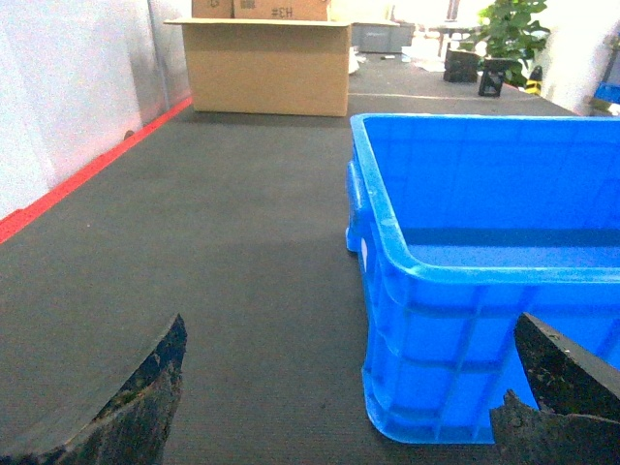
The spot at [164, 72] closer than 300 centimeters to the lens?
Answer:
Yes.
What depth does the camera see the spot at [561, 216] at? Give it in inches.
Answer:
Close to 21.6 inches.
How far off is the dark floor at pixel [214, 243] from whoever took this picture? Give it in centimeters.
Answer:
About 54.5 centimeters.
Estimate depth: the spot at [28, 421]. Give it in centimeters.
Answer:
30.5 centimeters or so.
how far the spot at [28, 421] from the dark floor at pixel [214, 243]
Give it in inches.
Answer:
~11.4 inches
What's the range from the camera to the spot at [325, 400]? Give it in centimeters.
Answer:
The camera is 33.4 centimeters from the spot at [325, 400].
